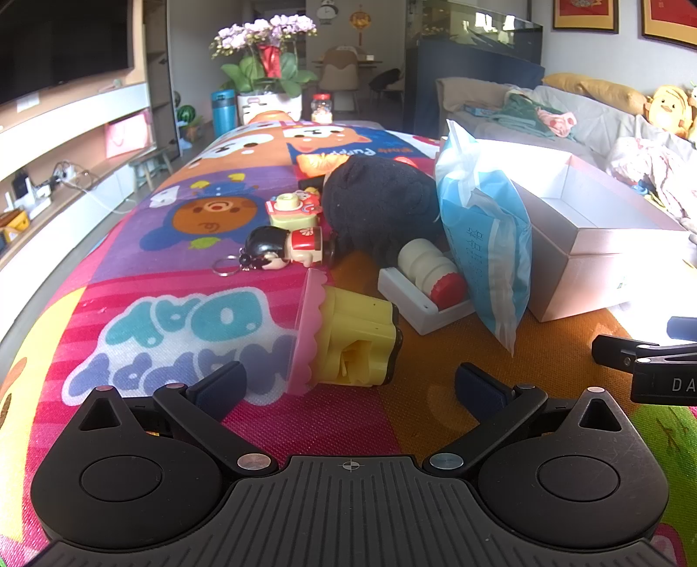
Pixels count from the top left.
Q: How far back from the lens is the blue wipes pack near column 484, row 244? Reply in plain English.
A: The camera sees the blue wipes pack near column 484, row 244 at a depth of 5.6 in.
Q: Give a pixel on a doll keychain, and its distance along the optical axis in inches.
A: column 283, row 253, 8.5 in
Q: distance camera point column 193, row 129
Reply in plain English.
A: The camera sees point column 193, row 129 at a depth of 103.3 in.
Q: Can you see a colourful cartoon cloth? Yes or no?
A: Yes
